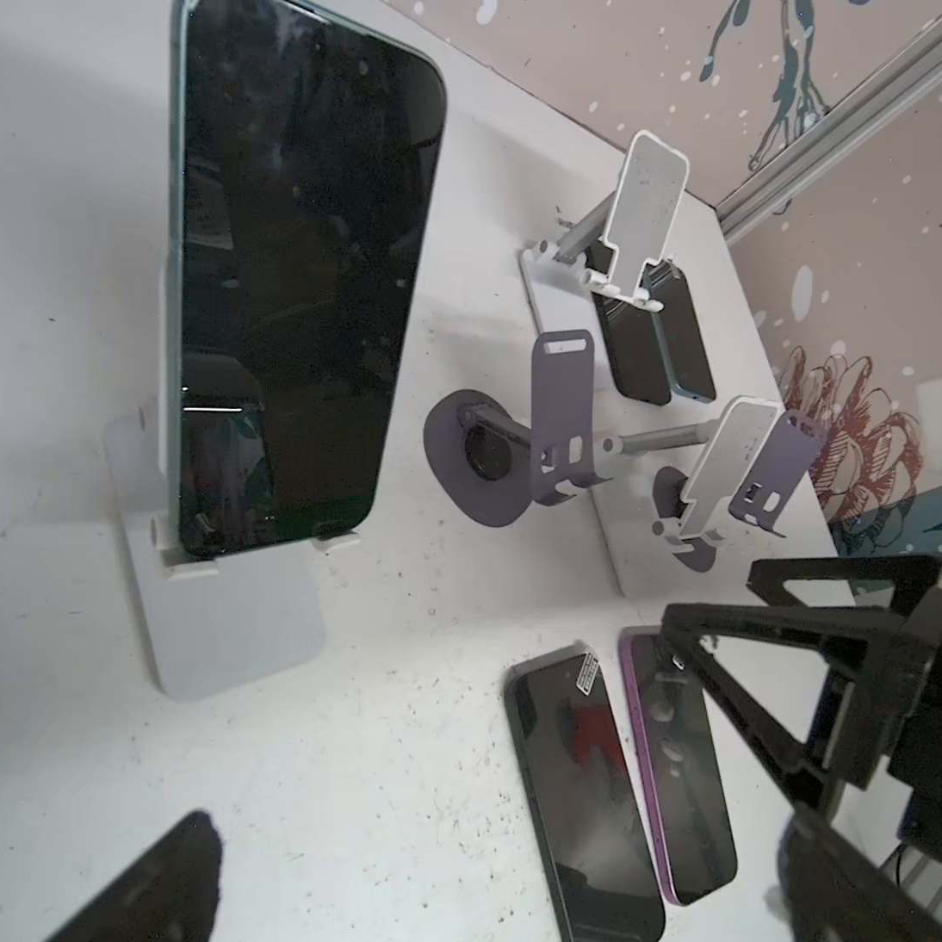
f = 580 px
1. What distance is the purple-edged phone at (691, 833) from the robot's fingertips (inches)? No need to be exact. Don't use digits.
Thirteen inches
